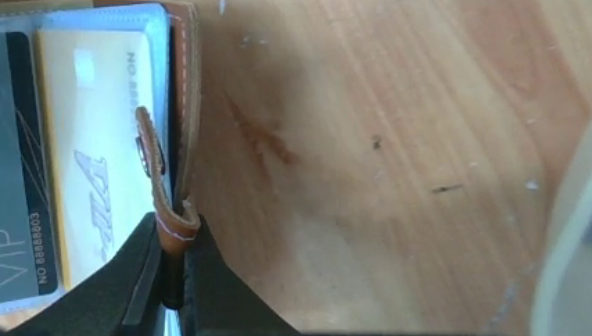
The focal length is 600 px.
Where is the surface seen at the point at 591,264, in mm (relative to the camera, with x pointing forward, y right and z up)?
(134, 60, -20)

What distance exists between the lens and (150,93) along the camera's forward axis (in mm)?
140

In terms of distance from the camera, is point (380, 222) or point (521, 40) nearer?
point (521, 40)

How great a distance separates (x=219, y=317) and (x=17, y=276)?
0.415 feet

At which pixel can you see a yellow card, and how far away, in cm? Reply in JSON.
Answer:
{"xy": [96, 152], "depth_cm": 16.0}

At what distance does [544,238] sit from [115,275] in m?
0.093

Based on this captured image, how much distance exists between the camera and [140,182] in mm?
151

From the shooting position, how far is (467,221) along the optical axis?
0.145 m

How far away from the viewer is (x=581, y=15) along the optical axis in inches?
4.82

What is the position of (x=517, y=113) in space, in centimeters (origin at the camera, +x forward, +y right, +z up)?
(13.3, 4.5, 1.2)

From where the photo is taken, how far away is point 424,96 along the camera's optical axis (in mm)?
139

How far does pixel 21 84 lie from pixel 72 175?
0.031 m

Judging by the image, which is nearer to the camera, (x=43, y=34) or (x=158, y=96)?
(x=158, y=96)

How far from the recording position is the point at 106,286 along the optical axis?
0.304ft

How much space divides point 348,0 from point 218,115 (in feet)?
0.154

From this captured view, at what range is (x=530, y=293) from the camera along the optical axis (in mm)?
144

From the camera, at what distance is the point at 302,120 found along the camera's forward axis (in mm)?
152
